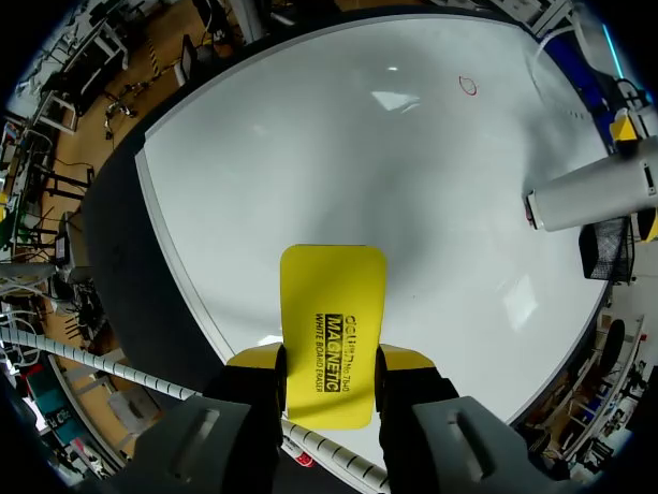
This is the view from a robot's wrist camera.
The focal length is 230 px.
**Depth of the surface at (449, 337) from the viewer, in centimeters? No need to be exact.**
Depth: 17 cm.

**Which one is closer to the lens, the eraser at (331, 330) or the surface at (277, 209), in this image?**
The eraser at (331, 330) is closer.

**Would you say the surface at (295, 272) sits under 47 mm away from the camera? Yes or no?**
No.

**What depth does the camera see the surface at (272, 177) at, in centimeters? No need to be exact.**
18 cm from the camera.

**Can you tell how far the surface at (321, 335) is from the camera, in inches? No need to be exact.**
That's 4 in.

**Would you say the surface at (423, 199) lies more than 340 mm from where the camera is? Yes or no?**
No.

